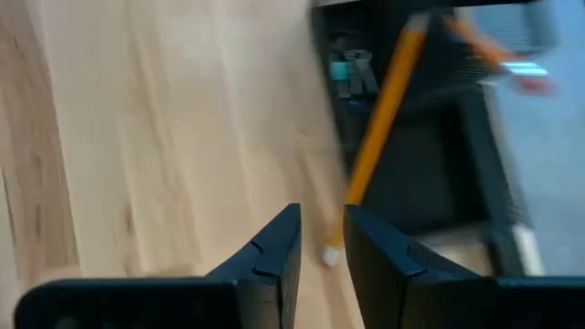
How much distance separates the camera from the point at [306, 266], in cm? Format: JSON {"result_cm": 23.4}
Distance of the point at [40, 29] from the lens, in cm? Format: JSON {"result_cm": 23.3}
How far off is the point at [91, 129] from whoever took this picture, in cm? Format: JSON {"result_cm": 23.0}
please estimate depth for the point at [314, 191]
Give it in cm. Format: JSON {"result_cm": 24.0}
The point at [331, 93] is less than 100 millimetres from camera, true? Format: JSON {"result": false}
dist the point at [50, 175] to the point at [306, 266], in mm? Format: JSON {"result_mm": 209}
